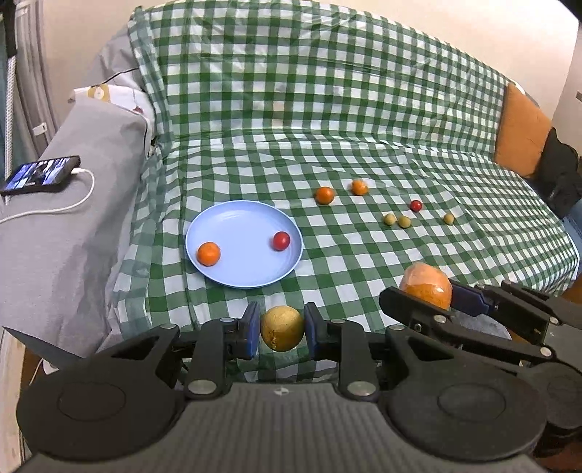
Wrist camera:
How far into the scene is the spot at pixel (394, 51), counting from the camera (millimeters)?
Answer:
Approximately 649 millimeters.
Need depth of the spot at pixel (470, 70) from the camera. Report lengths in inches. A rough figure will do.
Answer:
Approximately 28 inches.
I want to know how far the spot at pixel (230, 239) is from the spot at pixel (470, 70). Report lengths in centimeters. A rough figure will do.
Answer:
Approximately 109 centimeters.
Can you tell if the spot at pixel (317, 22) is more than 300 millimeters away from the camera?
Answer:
Yes.
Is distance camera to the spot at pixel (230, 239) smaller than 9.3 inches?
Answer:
No.
